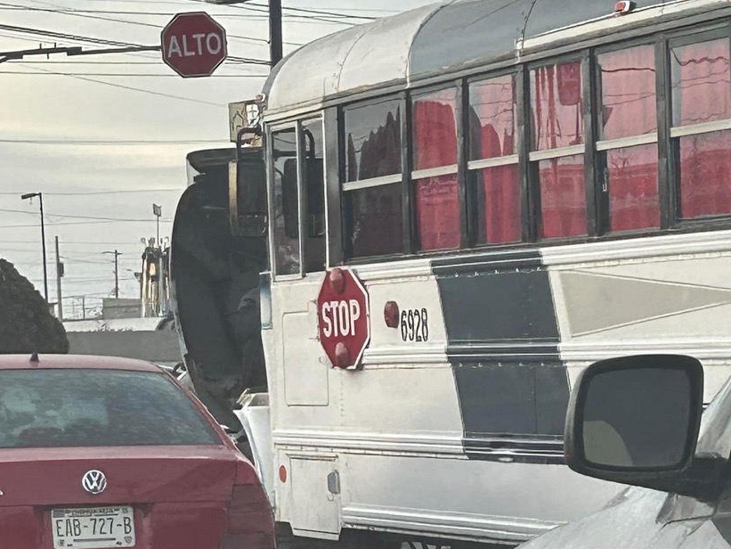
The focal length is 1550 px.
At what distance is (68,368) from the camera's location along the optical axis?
261 inches

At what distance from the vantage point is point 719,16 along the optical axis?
6273 mm

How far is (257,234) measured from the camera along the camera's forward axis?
30.6 feet

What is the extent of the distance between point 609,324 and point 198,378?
5697 mm

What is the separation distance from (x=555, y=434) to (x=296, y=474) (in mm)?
2257

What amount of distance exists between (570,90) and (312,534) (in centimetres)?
308

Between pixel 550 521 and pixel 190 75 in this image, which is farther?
pixel 190 75

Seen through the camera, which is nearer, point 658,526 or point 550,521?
point 658,526

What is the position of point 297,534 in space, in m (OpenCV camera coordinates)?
(-0.39, 1.48, 8.82)

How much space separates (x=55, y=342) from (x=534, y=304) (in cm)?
2016

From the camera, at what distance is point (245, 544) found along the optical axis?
6137 millimetres

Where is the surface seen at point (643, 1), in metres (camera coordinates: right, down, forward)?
(1.19, -1.17, 6.65)

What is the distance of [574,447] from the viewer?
9.11 ft

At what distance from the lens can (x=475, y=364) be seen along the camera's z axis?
7477 millimetres

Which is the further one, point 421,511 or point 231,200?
point 231,200

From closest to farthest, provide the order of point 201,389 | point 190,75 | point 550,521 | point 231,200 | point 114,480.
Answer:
point 114,480, point 550,521, point 231,200, point 201,389, point 190,75

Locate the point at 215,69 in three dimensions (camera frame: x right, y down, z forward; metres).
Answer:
(-2.29, -3.12, 23.55)

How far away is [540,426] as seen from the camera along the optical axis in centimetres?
715

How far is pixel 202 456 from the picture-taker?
613 centimetres

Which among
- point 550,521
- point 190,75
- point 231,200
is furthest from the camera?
point 190,75

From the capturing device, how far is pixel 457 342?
7590mm

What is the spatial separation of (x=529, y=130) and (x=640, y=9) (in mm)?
849

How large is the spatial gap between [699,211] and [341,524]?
2.99 m
